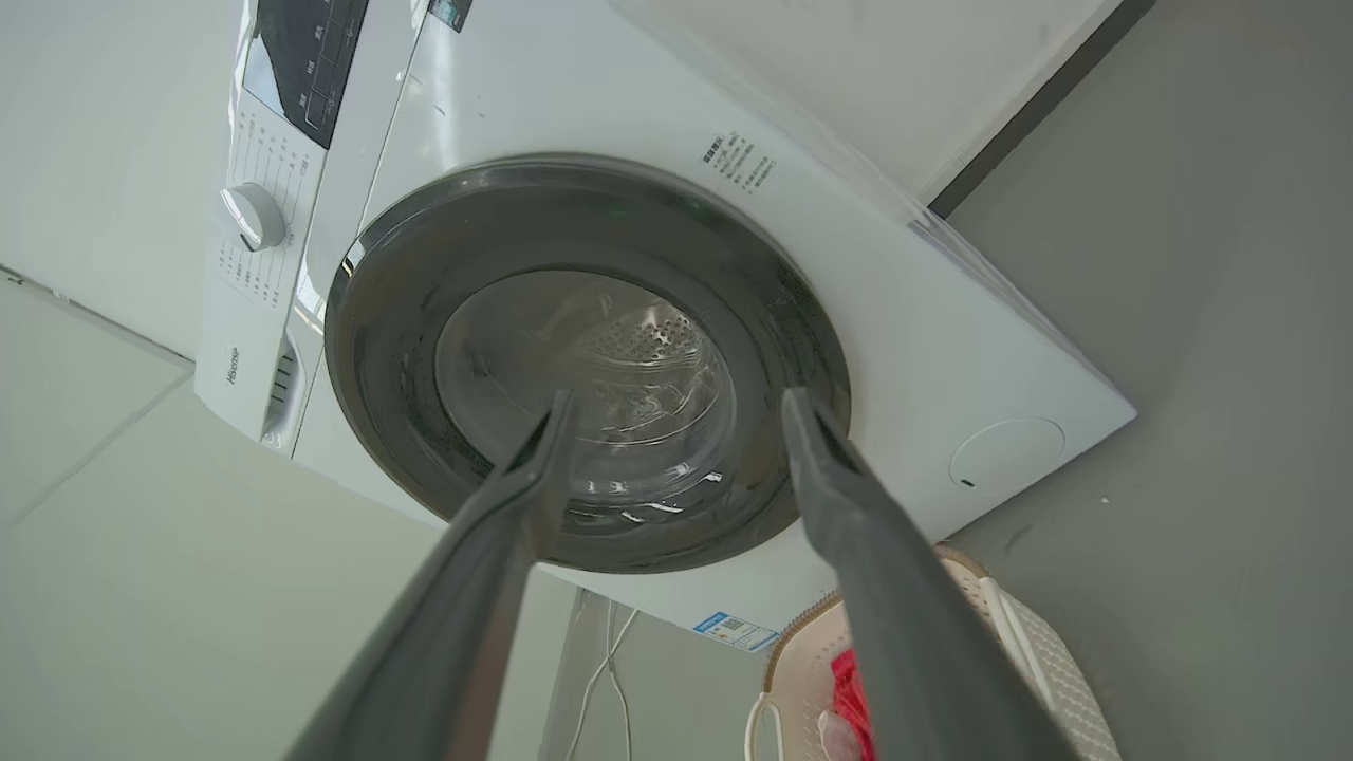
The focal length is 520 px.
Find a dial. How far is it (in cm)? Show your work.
Pixel: (255, 216)
Edge pixels: (238, 185), (265, 248)
Apparent span = √((265 − 238)² + (248 − 185)²) = 69 px
True span ≈ 5.3 cm
Depth = focal length × true span ÷ apparent span = 520 × 5.3 ÷ 69 = 39.9 cm
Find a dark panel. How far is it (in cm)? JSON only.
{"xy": [308, 57], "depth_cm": 36.8}
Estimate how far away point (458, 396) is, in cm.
55.7
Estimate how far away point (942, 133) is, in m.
0.90
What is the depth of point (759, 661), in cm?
83.9
